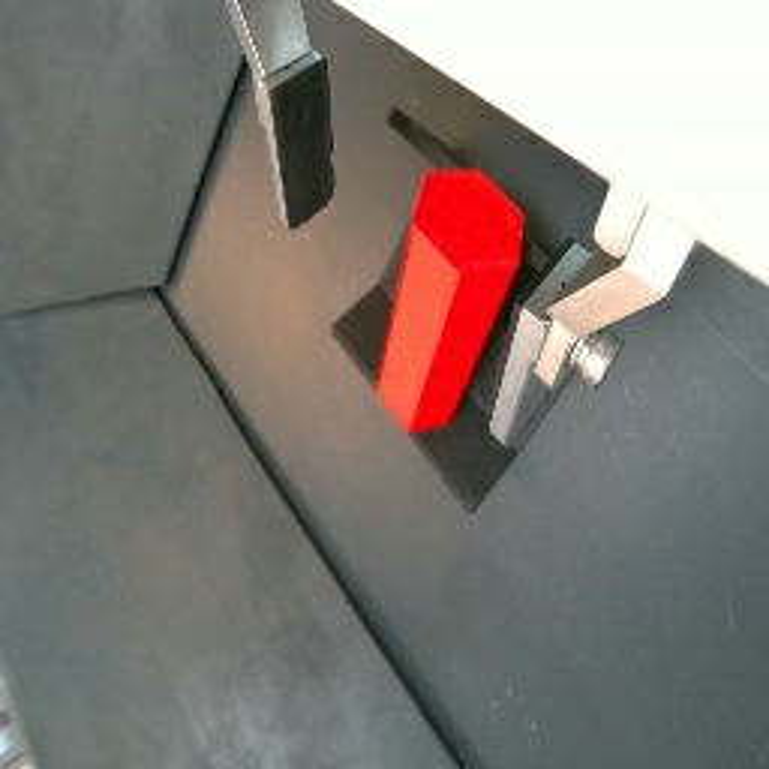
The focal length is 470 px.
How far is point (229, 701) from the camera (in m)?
0.316
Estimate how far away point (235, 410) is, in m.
0.394
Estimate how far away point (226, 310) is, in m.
0.388
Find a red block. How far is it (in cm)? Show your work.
Position in the image: (467, 238)
Endpoints: (397, 291), (497, 313)
Apparent size = sqrt((497 - 397)**2 + (313 - 291)**2) = 102 px
Physical size ~ 4.5 cm
Depth = focal length * physical size / apparent size = 470 * 4.5 / 102 = 20.7 cm
